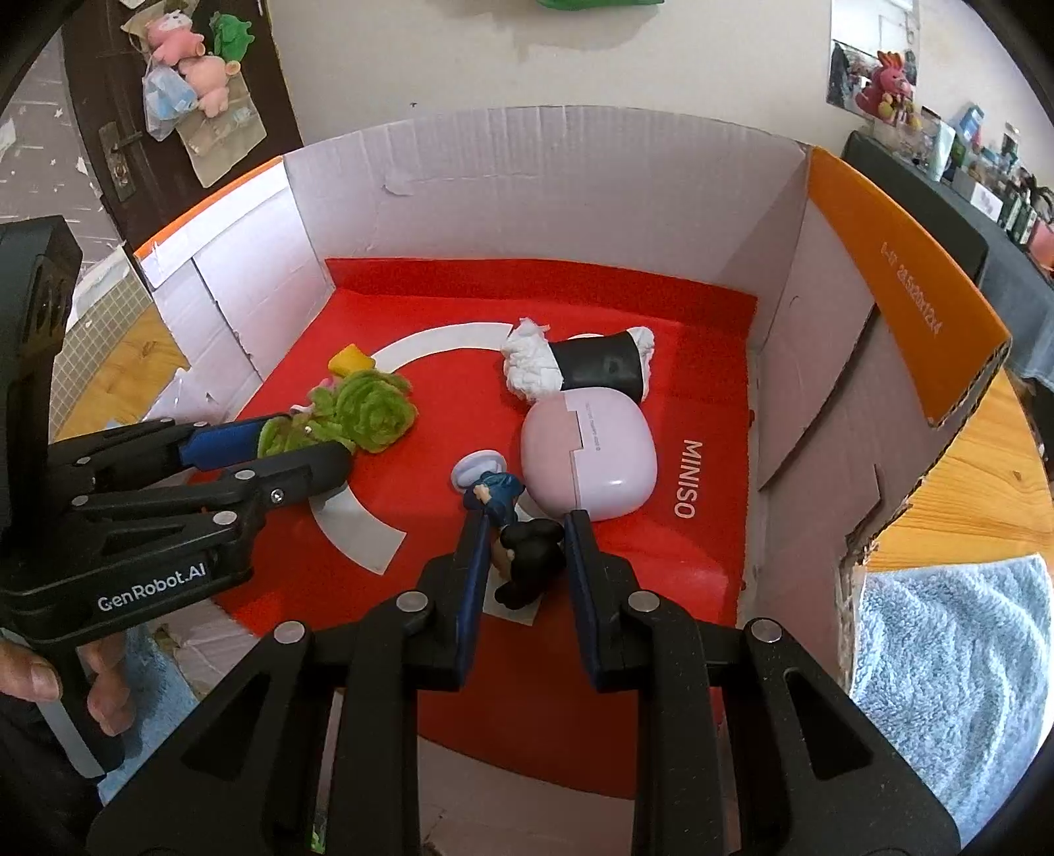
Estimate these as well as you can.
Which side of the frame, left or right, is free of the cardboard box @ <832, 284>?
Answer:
Left.
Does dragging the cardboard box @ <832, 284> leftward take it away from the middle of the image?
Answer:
No.
